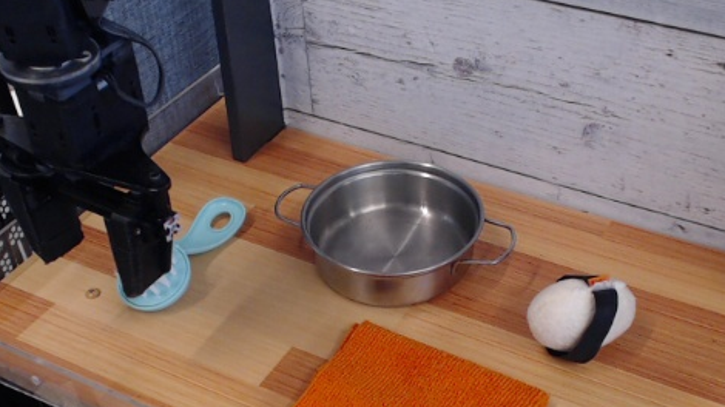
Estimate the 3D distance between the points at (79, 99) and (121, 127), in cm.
2.9
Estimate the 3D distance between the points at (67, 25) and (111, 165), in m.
0.062
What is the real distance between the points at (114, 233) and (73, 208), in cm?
6.8
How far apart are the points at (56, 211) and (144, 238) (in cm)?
7.0
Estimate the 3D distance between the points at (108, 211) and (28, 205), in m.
0.047
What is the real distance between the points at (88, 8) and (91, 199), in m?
0.088
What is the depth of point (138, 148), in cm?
41.5
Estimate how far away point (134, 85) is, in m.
0.413
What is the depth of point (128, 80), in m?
0.408
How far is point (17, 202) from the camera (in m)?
0.436
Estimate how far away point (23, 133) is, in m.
0.422
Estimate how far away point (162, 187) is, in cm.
39.6
